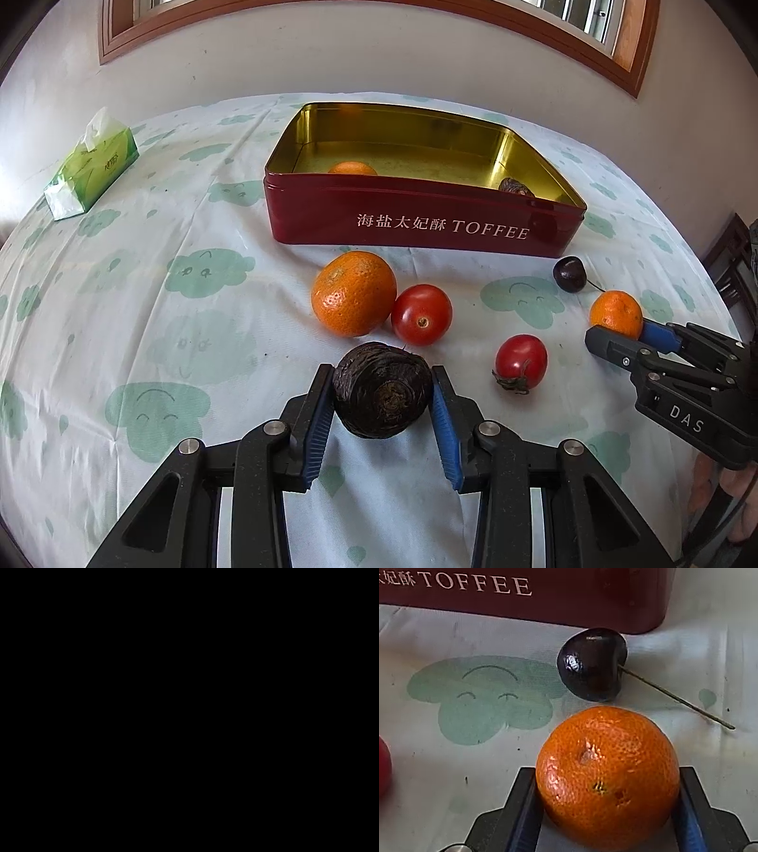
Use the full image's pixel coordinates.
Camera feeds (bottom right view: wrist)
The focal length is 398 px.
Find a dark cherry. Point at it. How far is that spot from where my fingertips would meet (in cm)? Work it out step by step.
Where the fingertips would meet: at (609, 786), depth ≈ 12.9 cm
Dark cherry: at (593, 663), depth ≈ 14.1 cm
Forward = object depth - fingertip depth = 14.1 - 12.9 = 1.2 cm
Right of the fingertips ≈ -0.6 cm
Down from the fingertips ≈ -4.1 cm
Straight-line distance = sqrt(forward^2 + right^2 + down^2) = sqrt(1.2^2 + (-0.6)^2 + (-4.1)^2) = 4.3 cm
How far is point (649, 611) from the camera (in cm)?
16.6
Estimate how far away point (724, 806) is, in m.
0.123
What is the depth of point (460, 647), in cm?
17.5
